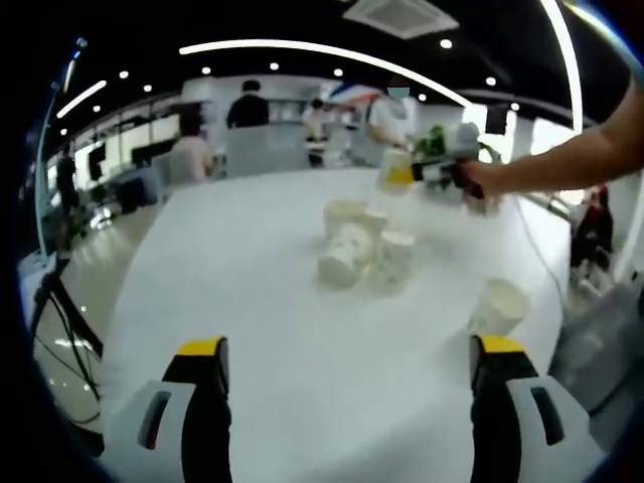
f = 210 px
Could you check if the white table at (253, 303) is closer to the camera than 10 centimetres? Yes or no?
no
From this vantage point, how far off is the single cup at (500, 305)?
18.1 centimetres
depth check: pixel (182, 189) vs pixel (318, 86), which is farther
pixel (318, 86)
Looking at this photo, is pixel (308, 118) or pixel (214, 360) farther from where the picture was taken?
pixel (308, 118)
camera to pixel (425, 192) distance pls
87.2 centimetres
